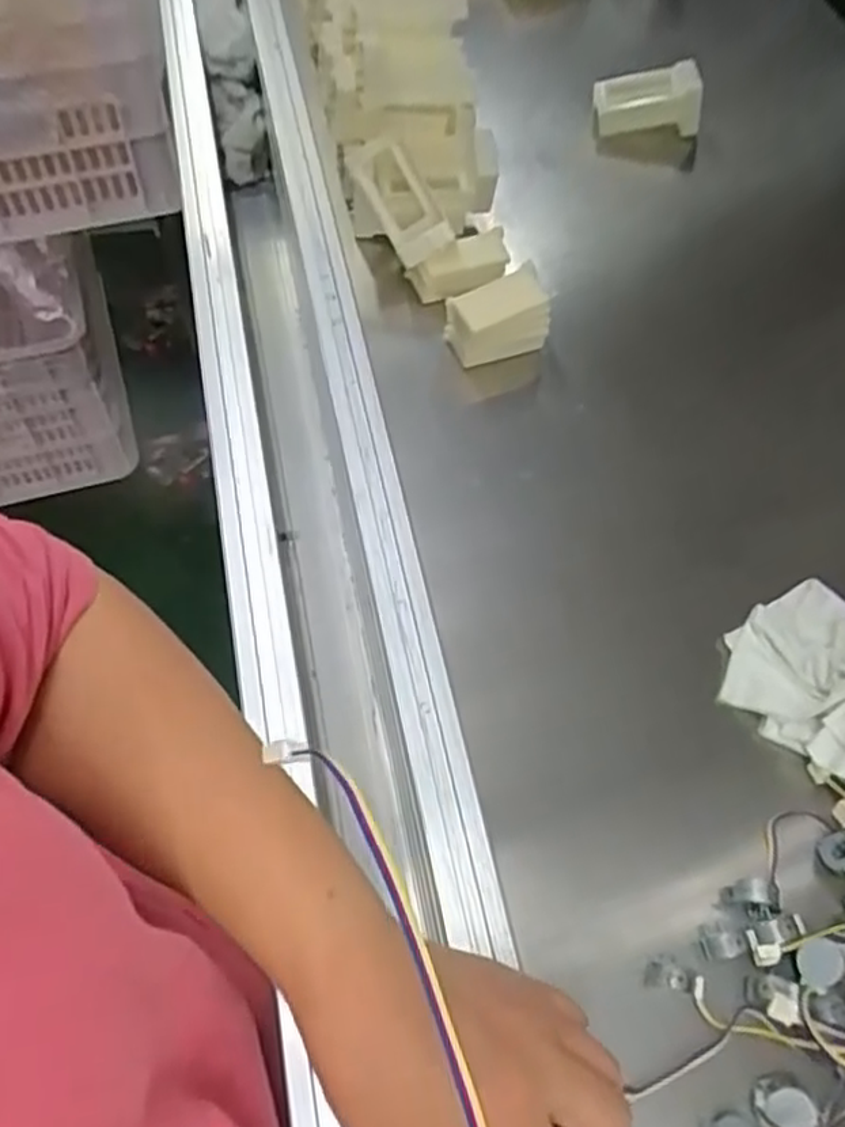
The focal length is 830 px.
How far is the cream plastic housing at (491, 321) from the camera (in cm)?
66.2
